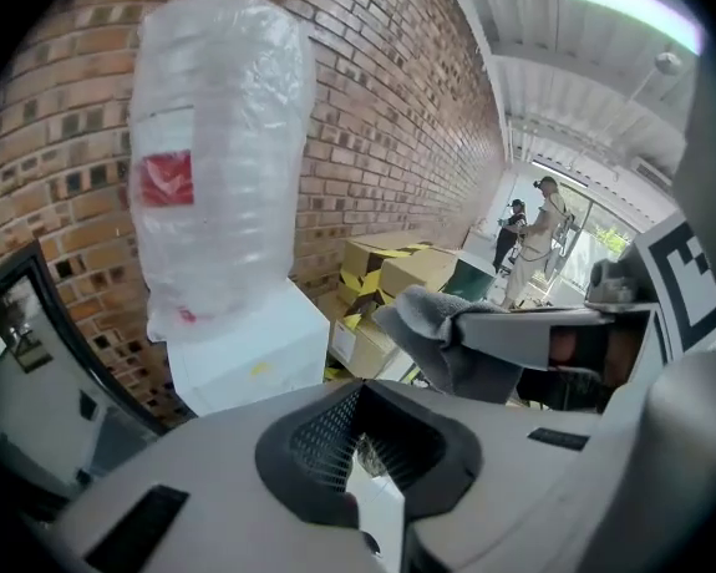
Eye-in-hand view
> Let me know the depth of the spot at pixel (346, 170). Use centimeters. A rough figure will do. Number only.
61
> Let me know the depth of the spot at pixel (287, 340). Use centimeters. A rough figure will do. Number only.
33
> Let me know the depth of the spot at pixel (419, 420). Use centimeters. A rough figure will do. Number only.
6
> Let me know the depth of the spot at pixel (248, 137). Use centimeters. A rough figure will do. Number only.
16
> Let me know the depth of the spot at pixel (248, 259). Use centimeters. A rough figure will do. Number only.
26
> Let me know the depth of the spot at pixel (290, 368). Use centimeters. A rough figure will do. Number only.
35
